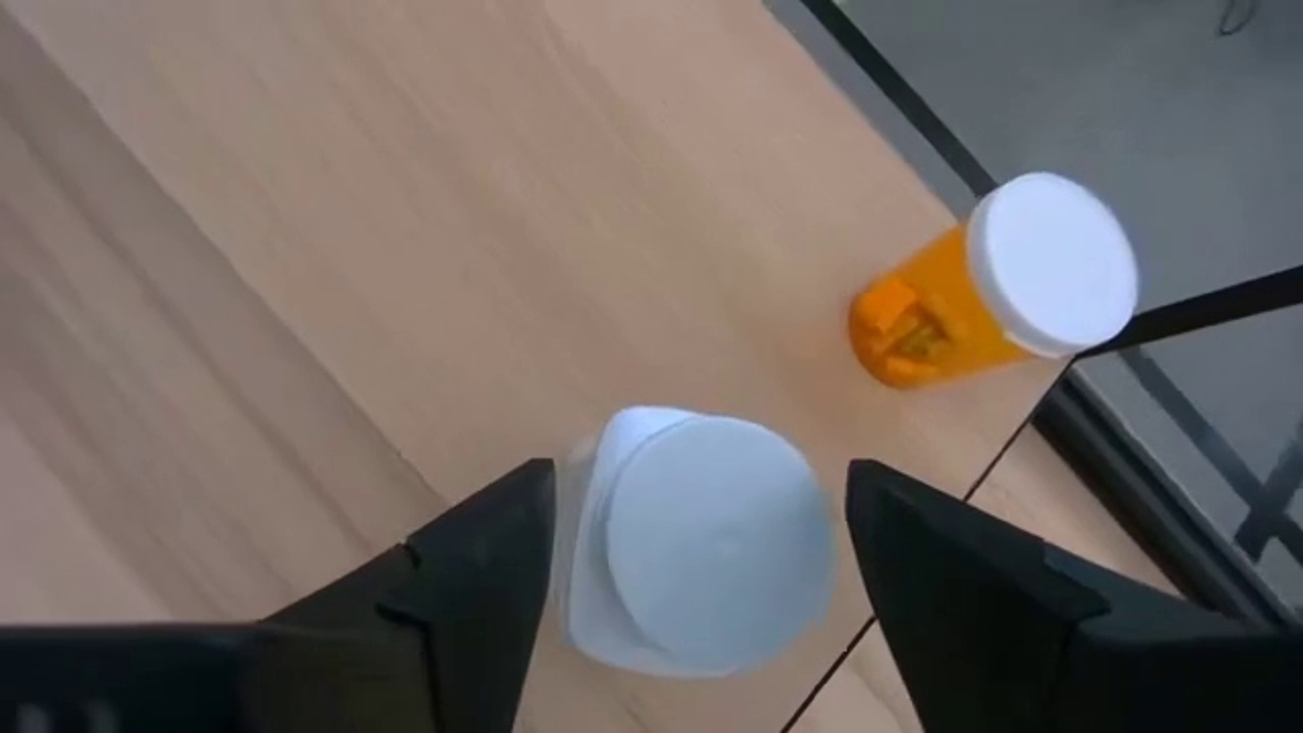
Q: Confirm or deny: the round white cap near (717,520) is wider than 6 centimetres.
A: nope
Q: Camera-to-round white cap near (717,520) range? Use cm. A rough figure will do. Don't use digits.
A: eleven centimetres
